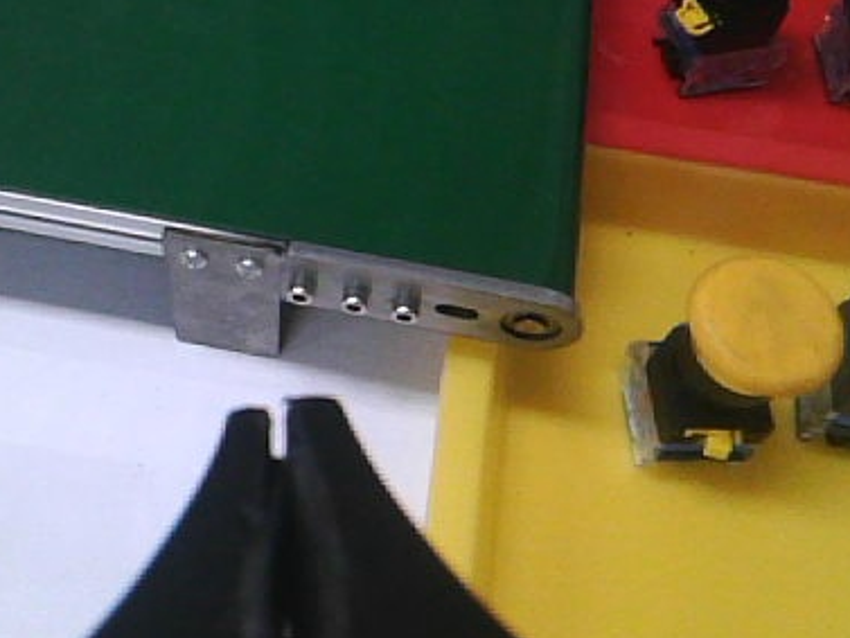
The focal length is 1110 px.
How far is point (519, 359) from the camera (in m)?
0.353
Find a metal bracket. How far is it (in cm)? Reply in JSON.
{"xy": [224, 276], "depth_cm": 31.2}
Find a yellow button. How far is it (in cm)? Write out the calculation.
Pixel: (765, 325)
Edges: (691, 328), (842, 328)
Span in the image = 842 - 691 = 151 px
Actual span ≈ 3.6 cm
Depth = focal length · actual span / span in the image = 1110 · 3.6 / 151 = 26.5 cm
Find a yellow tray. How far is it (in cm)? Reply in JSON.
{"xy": [801, 598], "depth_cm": 31.7}
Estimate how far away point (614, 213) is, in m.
0.378
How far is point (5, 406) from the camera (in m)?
0.344
